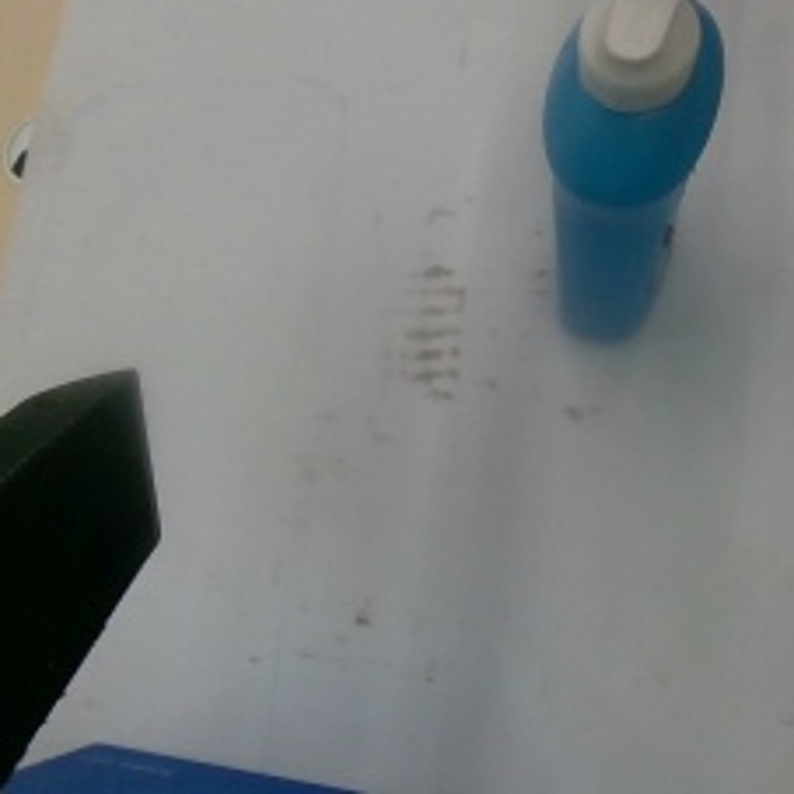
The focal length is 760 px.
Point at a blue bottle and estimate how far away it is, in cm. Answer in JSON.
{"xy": [638, 68], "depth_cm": 19.9}
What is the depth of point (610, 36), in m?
0.20
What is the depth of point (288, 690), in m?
0.37
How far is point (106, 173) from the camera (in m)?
0.46
